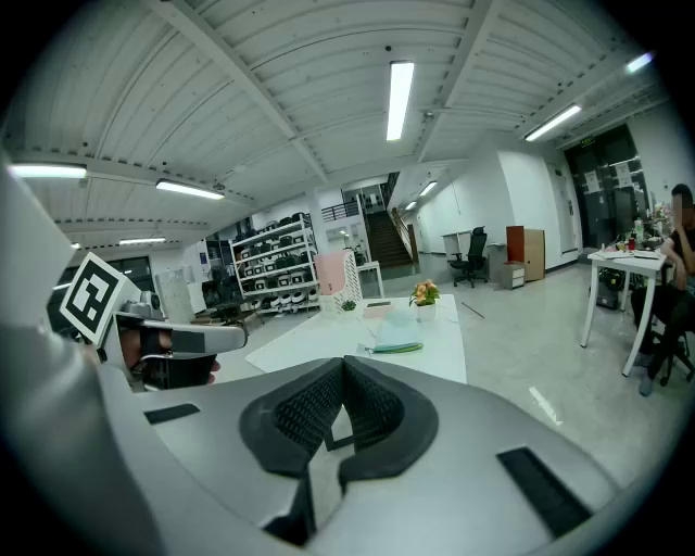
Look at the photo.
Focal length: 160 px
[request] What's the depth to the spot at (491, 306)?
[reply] Depth: 1.68 m.
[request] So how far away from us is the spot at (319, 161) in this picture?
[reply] 2.69 m from the camera.
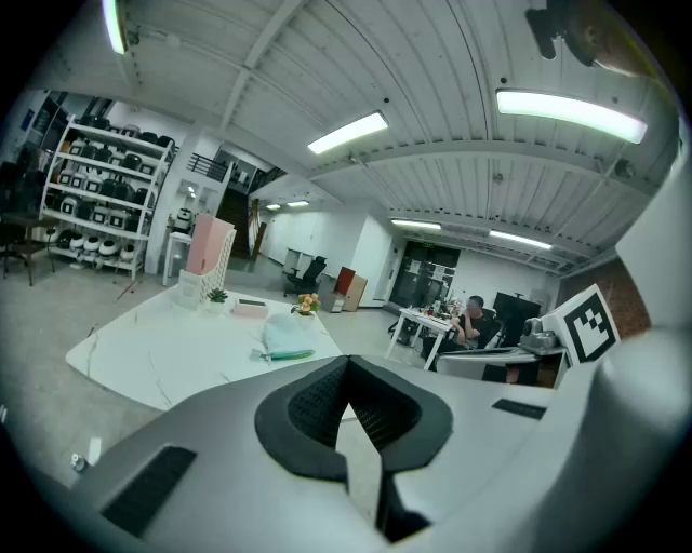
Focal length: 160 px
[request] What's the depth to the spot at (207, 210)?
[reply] Depth: 3.45 m.
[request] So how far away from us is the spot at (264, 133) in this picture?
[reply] 2.14 m from the camera.
